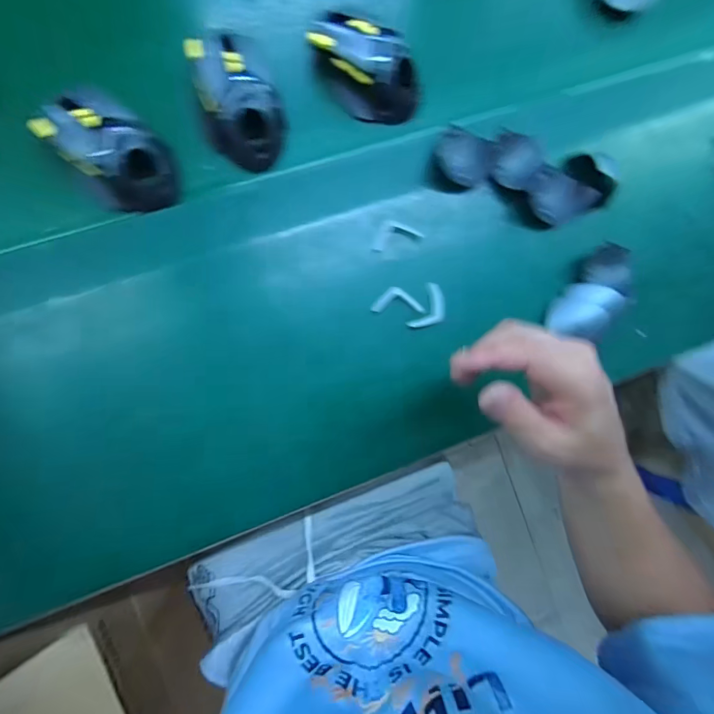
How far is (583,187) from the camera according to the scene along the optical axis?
1.169 feet

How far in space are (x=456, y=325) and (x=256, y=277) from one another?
0.668 ft

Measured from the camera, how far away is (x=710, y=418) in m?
0.35

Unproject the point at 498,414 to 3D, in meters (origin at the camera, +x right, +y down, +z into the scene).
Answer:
(0.085, 0.035, 0.218)

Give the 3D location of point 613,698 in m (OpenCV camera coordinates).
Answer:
(0.150, 0.200, 0.211)

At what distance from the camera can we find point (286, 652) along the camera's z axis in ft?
0.99

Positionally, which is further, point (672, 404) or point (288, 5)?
point (672, 404)

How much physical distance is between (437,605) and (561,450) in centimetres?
18.9

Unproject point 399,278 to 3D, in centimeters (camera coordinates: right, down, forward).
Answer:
(4.1, -7.5, 34.8)

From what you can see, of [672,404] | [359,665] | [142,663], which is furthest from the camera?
[142,663]

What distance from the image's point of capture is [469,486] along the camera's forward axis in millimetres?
1123

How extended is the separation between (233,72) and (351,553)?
0.50 meters

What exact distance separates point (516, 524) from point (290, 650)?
35.48 inches

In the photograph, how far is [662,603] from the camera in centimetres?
28.8

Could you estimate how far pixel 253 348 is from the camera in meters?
0.37

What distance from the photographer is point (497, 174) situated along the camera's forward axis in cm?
35.2

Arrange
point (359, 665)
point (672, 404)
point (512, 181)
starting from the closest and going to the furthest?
point (359, 665) → point (512, 181) → point (672, 404)

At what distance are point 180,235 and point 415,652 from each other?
42.0cm

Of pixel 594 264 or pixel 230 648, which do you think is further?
pixel 230 648

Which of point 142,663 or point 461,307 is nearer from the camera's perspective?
point 461,307

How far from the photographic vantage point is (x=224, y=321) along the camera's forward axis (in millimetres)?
372

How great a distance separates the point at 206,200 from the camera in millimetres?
340

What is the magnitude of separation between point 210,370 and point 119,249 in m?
0.14
